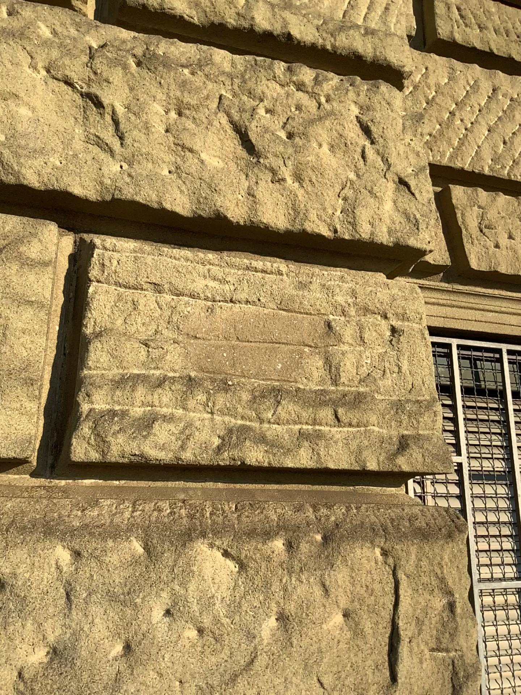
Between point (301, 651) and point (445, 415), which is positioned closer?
point (301, 651)

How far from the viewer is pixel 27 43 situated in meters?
1.17

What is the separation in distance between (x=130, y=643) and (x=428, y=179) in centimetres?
134

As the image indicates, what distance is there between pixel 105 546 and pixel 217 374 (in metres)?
0.36

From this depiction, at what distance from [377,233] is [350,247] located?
7 cm

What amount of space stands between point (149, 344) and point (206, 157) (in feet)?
1.44

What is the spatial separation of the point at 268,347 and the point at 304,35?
31.9 inches

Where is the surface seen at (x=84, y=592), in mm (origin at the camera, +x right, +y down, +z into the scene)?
(-279, 400, 919)

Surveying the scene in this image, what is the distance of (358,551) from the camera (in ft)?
3.52

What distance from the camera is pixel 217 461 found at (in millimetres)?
1058

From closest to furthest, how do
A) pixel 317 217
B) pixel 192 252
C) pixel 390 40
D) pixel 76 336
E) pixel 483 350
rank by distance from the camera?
pixel 76 336
pixel 192 252
pixel 317 217
pixel 390 40
pixel 483 350

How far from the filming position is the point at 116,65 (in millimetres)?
1232

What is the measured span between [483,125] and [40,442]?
70.7 inches

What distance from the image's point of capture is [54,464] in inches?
41.5

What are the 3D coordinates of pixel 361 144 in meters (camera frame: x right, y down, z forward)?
(0.24, -0.47, 1.37)

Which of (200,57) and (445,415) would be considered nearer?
(200,57)

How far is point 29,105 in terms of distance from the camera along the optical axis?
3.76ft

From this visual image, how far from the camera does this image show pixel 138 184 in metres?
1.17

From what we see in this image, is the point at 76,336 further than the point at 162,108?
No

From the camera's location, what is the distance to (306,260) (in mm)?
1344

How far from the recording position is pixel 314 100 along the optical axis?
1.36 m

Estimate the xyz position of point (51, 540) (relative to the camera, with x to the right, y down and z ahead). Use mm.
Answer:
(-334, 322, 929)

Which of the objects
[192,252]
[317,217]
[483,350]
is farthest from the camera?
[483,350]
